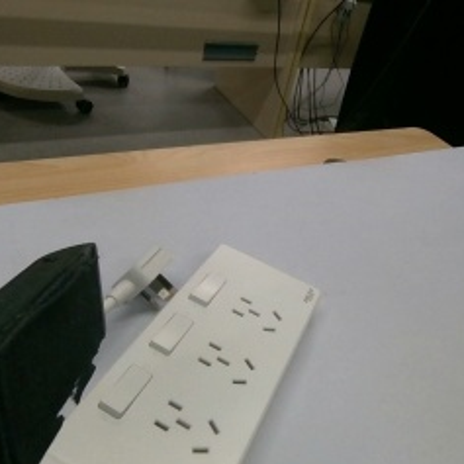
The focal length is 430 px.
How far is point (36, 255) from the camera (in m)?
0.32
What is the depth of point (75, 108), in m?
1.77
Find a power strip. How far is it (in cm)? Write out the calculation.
Location: (171, 412)
Edges: (126, 353), (262, 419)
Size in the image = sqrt((262 - 126)^2 + (419 - 353)^2) = 151 px
Physical size ≈ 8.4 cm
Depth = focal length * physical size / size in the image = 430 * 8.4 / 151 = 23.9 cm
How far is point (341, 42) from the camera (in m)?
1.70
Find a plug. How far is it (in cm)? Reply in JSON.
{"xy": [141, 280], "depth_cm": 27.8}
